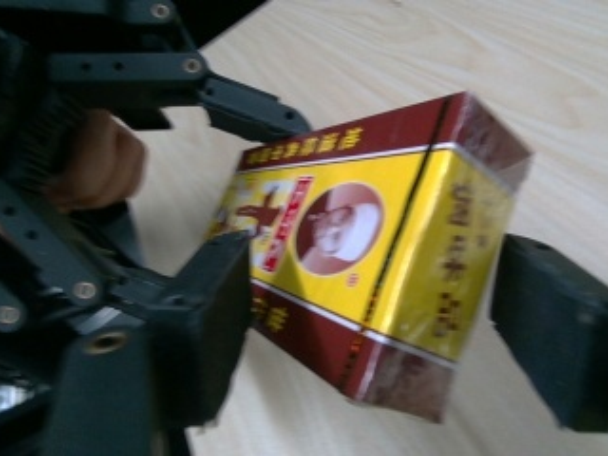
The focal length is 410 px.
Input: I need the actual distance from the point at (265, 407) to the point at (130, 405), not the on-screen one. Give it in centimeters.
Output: 14cm
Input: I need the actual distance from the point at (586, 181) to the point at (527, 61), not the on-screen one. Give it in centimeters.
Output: 9cm
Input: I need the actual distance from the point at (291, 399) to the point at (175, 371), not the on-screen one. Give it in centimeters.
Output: 12cm
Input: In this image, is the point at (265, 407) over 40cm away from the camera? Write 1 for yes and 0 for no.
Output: 0
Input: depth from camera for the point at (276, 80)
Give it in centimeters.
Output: 34cm
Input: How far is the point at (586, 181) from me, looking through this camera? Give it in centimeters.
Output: 17cm
